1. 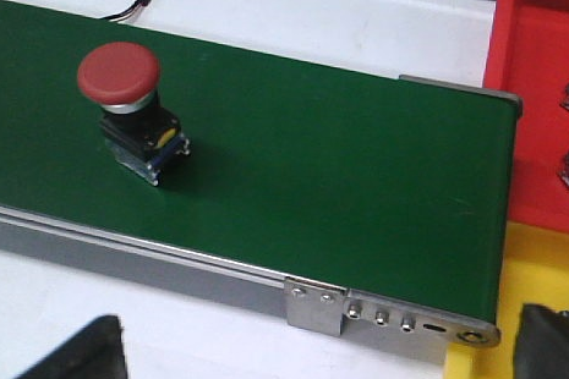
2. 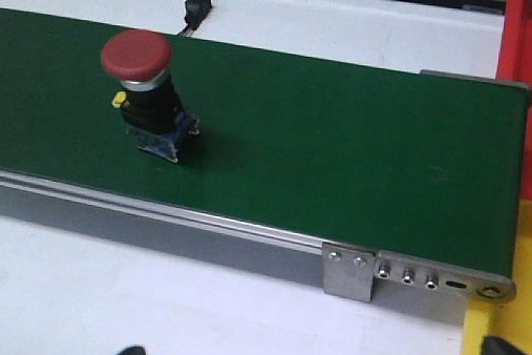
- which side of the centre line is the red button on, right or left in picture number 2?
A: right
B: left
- B
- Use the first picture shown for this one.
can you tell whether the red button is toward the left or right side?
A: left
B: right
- A
